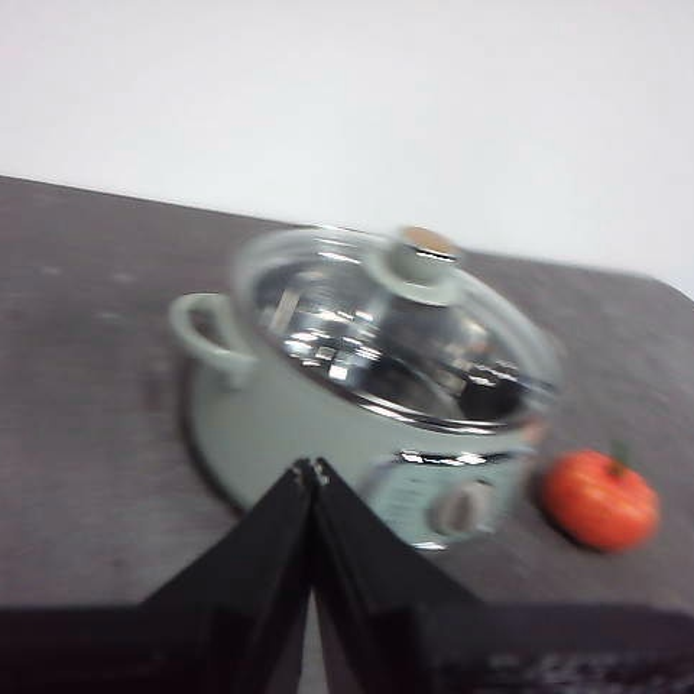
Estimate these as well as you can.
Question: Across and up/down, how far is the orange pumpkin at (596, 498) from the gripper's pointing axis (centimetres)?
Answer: right 21.9 centimetres; down 21.2 centimetres

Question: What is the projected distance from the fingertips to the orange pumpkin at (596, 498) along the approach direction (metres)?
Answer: 0.317 metres

